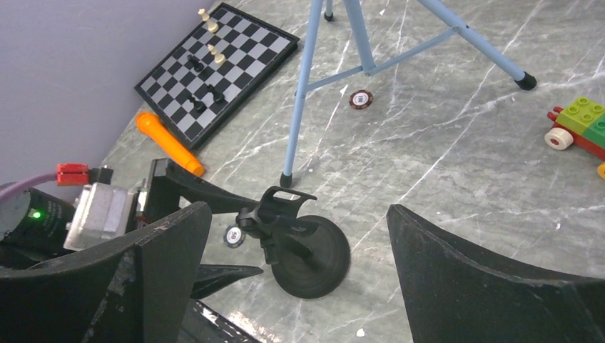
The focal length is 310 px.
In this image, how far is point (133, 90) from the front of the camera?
30.52 inches

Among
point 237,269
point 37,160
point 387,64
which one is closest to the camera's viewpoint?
point 237,269

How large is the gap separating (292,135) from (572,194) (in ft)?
1.170

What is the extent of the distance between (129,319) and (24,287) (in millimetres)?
37

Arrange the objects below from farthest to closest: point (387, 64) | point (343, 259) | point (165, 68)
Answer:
point (165, 68)
point (387, 64)
point (343, 259)

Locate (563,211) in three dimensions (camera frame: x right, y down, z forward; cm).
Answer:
(30.0, 4.9, 35.9)

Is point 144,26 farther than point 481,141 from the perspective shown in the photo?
Yes

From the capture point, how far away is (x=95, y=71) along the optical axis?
694mm

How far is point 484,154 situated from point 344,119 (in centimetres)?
21.8

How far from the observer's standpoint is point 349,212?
45.1cm

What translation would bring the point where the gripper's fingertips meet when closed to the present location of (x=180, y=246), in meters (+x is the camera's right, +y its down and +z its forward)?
(-0.043, 0.010, -0.032)

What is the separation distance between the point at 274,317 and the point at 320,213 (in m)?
0.158

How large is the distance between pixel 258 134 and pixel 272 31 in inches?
9.95

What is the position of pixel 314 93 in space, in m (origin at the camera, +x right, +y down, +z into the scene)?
(0.011, -0.141, 0.576)

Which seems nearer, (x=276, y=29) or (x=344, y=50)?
(x=344, y=50)

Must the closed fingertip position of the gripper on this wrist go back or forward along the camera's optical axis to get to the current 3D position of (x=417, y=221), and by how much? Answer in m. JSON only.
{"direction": "back", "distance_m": 0.036}

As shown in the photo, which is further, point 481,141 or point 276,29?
point 276,29

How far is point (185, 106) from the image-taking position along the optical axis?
0.662 m

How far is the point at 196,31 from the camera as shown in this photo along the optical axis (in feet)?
2.559

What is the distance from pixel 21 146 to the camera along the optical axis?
0.617 metres

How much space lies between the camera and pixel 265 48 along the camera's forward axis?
2.139ft

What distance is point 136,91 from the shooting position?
30.66 inches

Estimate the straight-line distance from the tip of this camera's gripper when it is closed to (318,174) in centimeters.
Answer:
34.9

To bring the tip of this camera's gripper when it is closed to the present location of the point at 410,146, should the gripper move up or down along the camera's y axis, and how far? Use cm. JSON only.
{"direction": "up", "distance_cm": 5.4}

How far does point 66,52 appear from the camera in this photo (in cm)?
64.2

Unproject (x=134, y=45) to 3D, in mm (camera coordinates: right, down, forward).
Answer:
(-425, -305, 751)

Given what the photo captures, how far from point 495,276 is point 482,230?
0.367 metres
